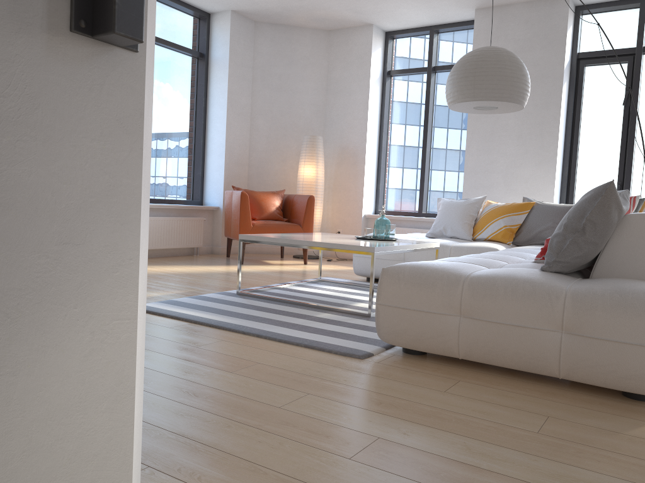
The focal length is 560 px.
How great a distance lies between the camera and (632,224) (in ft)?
8.21

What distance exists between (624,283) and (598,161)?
445 centimetres

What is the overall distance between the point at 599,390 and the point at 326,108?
5.82 meters

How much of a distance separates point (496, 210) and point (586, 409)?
3301 mm

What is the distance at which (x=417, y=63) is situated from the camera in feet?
23.7

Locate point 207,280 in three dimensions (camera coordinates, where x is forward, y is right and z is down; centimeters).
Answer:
(469, -97, 33)

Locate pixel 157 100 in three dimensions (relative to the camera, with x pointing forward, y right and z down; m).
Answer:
(6.55, -1.94, -1.66)

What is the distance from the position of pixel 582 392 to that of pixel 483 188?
439cm

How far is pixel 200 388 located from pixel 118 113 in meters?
1.35

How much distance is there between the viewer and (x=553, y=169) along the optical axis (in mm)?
5930

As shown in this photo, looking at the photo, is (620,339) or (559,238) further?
(559,238)

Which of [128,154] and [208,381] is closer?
[128,154]

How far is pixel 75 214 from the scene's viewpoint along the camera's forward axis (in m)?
0.84

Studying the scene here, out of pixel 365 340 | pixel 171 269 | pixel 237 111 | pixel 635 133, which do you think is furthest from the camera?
pixel 237 111

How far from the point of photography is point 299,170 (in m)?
7.03

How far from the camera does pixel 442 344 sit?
2.47 m

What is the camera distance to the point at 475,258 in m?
3.09

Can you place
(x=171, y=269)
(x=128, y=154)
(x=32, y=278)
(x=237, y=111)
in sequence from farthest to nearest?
1. (x=237, y=111)
2. (x=171, y=269)
3. (x=128, y=154)
4. (x=32, y=278)

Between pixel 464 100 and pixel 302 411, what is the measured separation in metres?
2.82

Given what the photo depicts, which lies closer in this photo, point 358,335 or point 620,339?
point 620,339

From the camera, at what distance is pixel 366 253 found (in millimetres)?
3436

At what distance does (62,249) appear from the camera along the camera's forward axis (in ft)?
2.69

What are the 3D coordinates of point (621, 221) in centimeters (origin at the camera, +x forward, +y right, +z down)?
(253, 135, -9)
